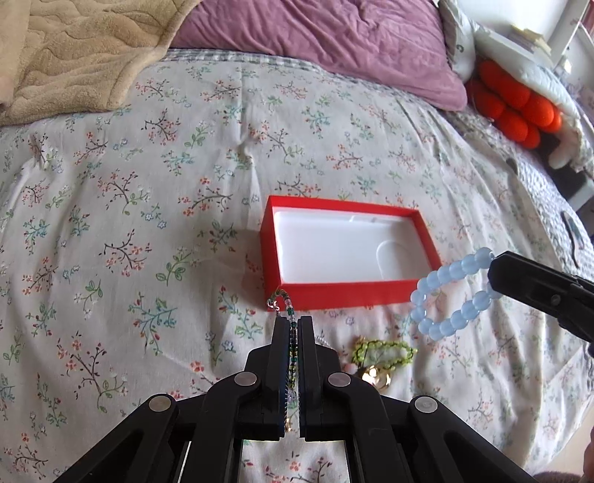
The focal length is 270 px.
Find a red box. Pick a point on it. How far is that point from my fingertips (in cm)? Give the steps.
Where the fingertips would meet: pixel (297, 320), depth ≈ 13.1 cm
Red box: pixel (326, 240), depth ≈ 26.4 cm
Forward = object depth - fingertip depth = 26.4 - 13.1 = 13.3 cm
Right of the fingertips ≈ 2.8 cm
Down from the fingertips ≈ -4.4 cm
Straight-line distance = √(forward² + right² + down²) = √(13.3² + 2.8² + (-4.4)²) = 14.3 cm
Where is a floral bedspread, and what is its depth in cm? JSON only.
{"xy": [133, 292], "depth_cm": 21.6}
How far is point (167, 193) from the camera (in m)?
0.278
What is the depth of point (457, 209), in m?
0.401
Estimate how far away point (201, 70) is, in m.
0.368
